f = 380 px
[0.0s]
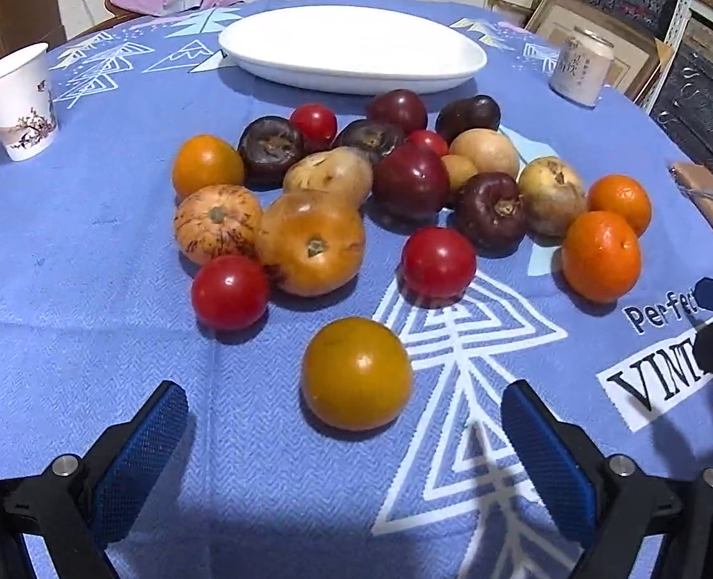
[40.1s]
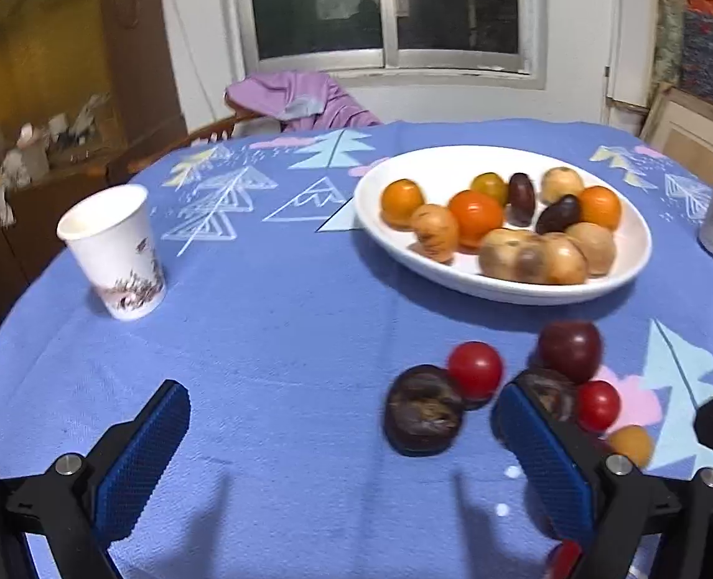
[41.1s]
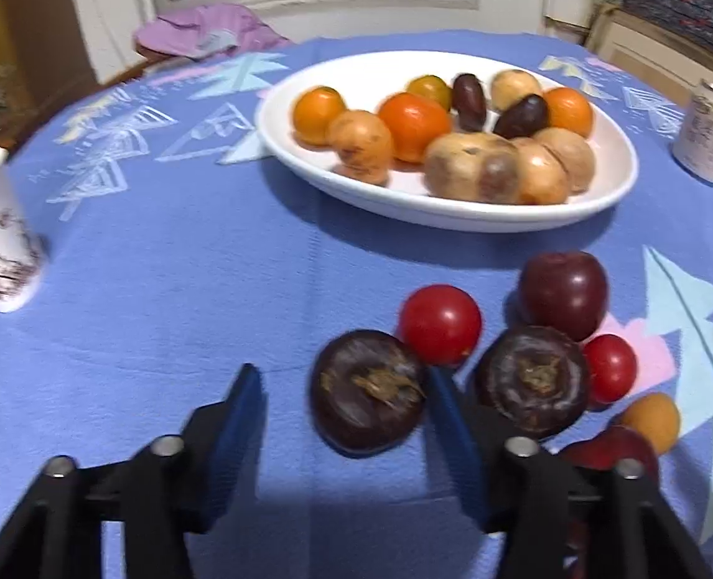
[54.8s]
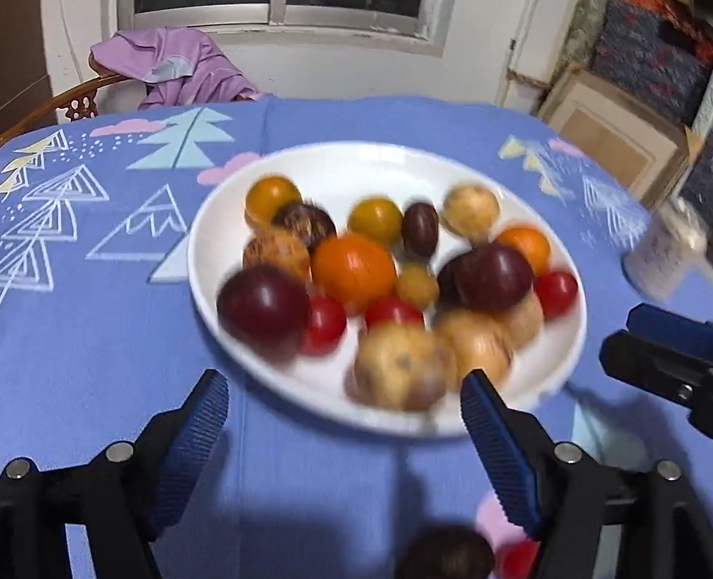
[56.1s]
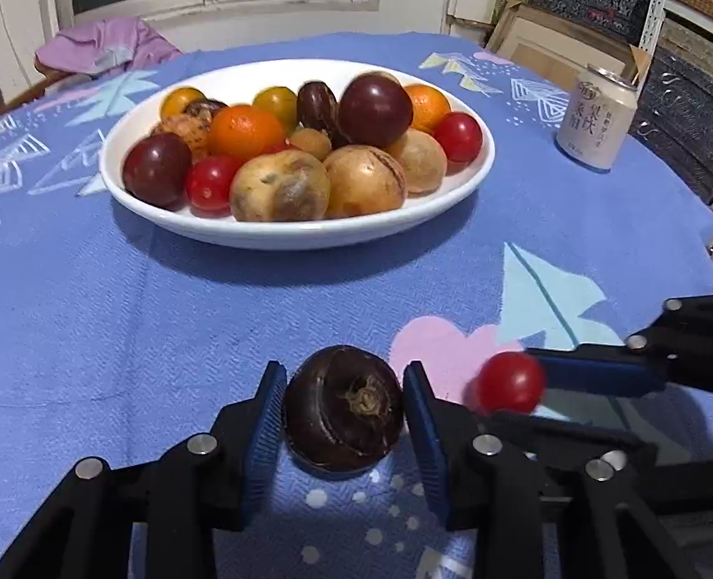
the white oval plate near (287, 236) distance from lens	14.6 cm.
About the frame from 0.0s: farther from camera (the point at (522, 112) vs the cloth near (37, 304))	The point at (522, 112).
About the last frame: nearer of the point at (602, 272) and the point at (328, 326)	The point at (328, 326).
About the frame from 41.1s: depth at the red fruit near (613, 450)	8.5 cm.
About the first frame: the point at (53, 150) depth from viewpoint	22.0 cm.
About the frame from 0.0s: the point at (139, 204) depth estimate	19.0 cm.
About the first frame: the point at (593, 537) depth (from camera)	5.4 cm.
